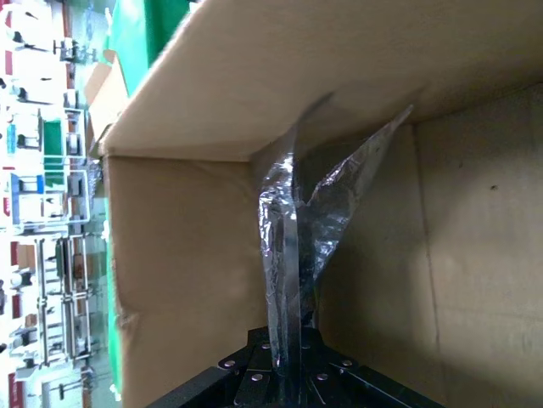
1. depth from camera for the surface at <93, 279>
Answer in inches. Round it.
221
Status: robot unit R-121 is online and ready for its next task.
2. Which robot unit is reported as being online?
The unit reported as being online is R-121.
3. which one is more distant the surface at <49, 77> or the box wall at pixel <476, 255>
surface at <49, 77>
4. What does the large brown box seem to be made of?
Cardboard
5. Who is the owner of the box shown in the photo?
The photo does not show who owns the box, so I cannot tell.
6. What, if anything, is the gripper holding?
The gripper appears to be holding a piece of clear, crinkled plastic.
7. The surface at <49, 77> to the surface at <506, 337>, how far? Answer in inches. Round it.
312
